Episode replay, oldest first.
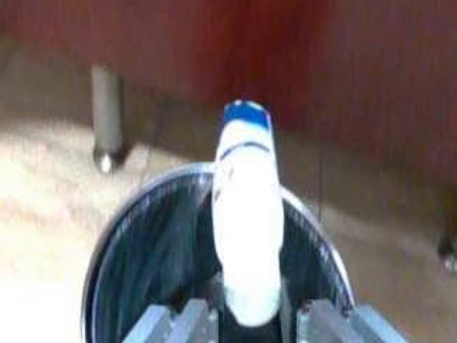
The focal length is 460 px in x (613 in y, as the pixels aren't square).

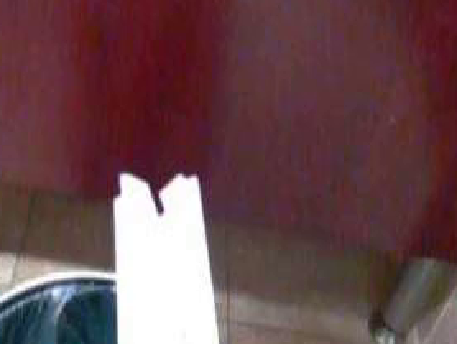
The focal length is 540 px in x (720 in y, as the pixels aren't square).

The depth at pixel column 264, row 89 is 0.493 m.
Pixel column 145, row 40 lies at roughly 0.463 m from the camera.
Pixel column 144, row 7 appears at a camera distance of 0.447 m.
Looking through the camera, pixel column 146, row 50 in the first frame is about 0.561 m away.
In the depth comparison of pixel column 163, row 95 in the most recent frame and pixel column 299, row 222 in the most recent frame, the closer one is pixel column 163, row 95 in the most recent frame.
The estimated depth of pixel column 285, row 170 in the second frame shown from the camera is 0.541 m.
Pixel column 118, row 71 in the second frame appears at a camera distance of 0.478 m.
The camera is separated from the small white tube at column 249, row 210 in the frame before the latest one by 0.224 m.
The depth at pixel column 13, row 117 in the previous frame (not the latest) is 0.785 m.
